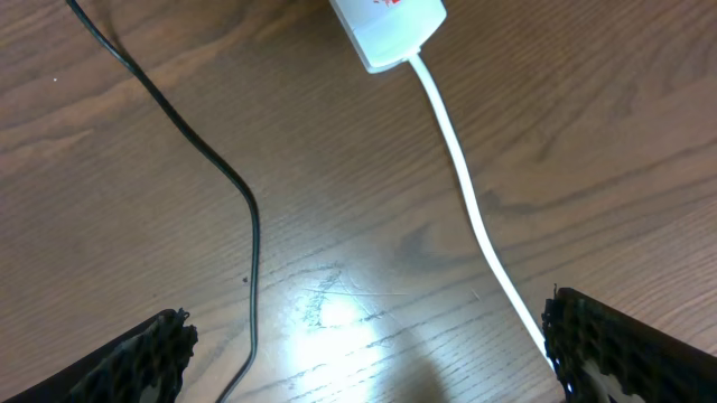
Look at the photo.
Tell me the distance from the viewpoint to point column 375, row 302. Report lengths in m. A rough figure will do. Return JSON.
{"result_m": 0.29}
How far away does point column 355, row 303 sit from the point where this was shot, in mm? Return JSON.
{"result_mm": 292}
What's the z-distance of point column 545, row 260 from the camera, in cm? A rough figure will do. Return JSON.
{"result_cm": 29}
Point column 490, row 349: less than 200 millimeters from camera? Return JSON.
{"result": false}
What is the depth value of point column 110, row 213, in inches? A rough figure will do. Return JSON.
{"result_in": 11}
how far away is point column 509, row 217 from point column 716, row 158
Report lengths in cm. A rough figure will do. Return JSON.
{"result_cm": 18}
